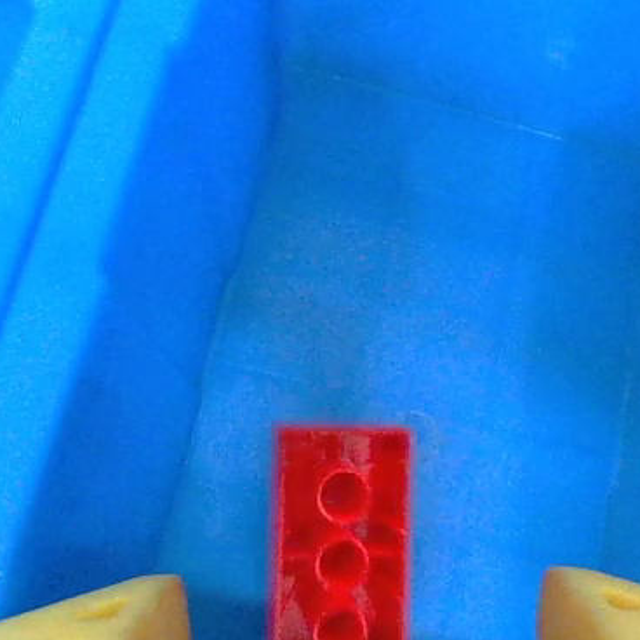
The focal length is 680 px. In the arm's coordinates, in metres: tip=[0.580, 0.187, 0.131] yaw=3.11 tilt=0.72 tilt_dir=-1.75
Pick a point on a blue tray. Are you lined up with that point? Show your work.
Blue tray: pixel (460, 192)
Where the gripper would land, going straight down: (318, 570)
Error right in the picture ≈ 0.045 m
Error up in the picture ≈ 0.115 m
Picture right, in the arm's axes = (cos(yaw), sin(yaw)) = (cos(3.11), sin(3.11)) = (-1.000, 0.032)
Picture up, in the arm's axes = (-sin(yaw), cos(yaw)) = (-0.032, -1.000)
Move = error right × picture right + error up × picture up = 0.045 × (-1.000, 0.032) + 0.115 × (-0.032, -1.000) = (-0.049, -0.114) m
Goal = tip + move = (0.580, 0.187) + (-0.049, -0.114) = (0.531, 0.073) m
Distance to move = √((-0.049)² + (-0.114)²) = 0.124 m
Lined up (within 0.02 m)? 0.124 ≥ 0.02, so no
